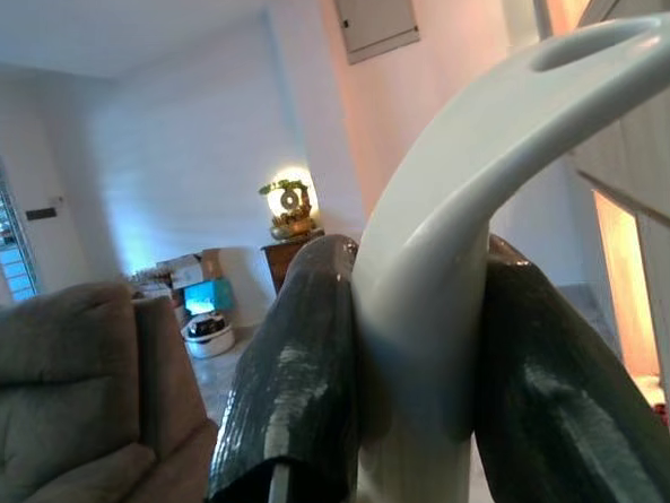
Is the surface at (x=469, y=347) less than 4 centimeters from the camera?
no

